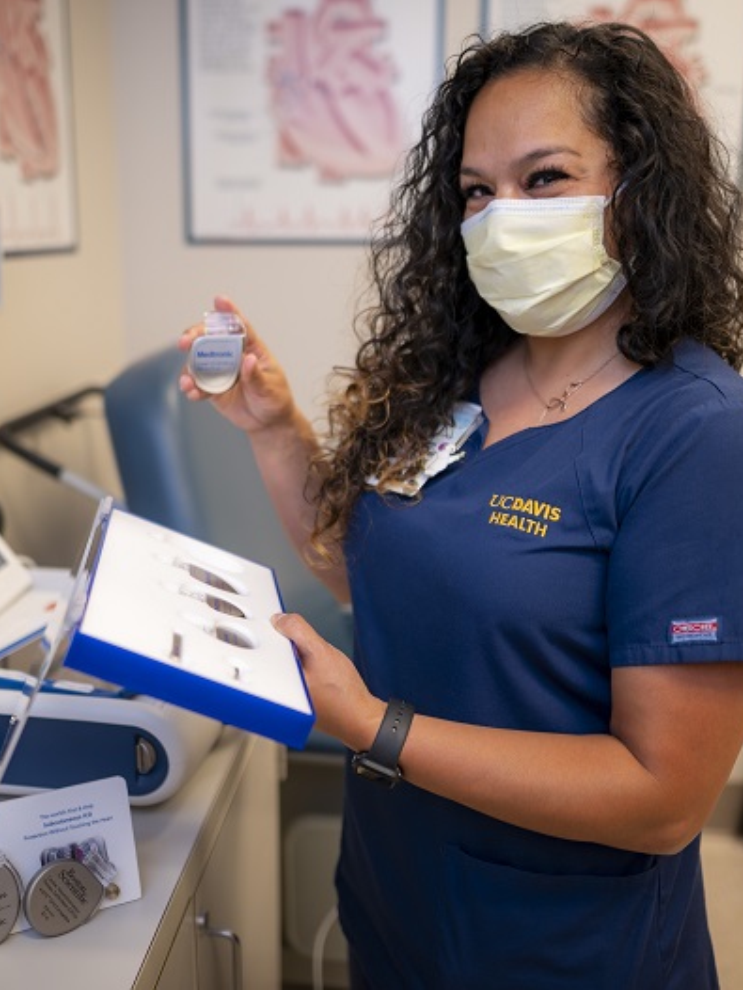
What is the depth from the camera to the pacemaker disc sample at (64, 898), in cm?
86.8
